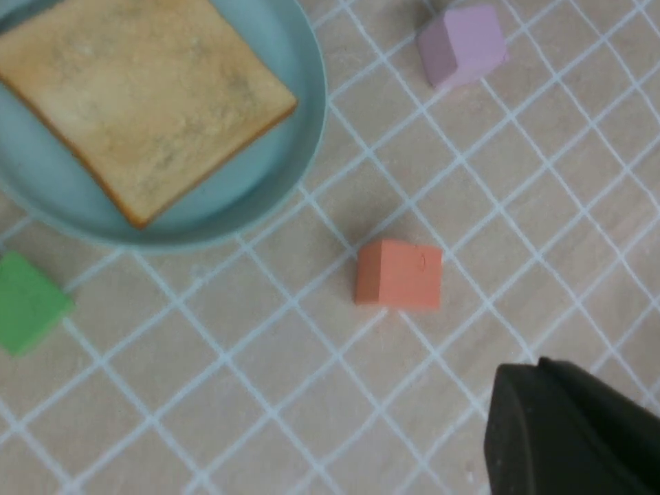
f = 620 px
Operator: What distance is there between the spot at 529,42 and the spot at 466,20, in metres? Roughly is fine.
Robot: 0.07 metres.
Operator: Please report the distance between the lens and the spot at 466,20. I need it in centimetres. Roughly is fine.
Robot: 37 centimetres.
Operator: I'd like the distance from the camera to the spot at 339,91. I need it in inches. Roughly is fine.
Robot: 15 inches.
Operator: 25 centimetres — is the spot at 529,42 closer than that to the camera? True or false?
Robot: False.
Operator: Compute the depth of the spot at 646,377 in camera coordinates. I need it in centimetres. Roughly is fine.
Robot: 41 centimetres.
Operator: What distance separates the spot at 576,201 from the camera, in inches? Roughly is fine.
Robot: 16 inches.
